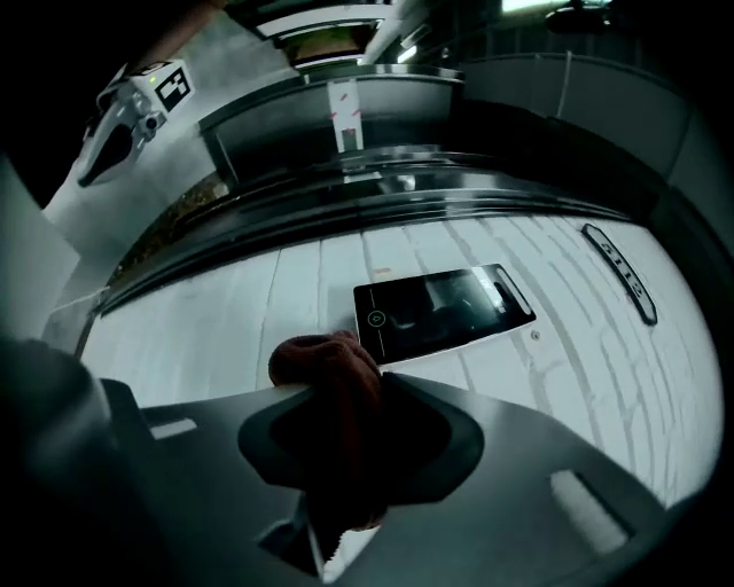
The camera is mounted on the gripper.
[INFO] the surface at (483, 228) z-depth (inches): 9.0
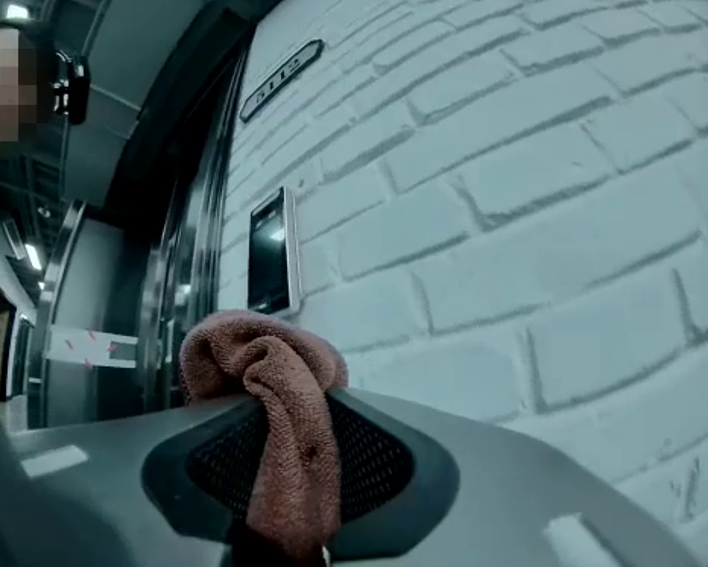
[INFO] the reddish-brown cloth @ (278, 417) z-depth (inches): 3.3
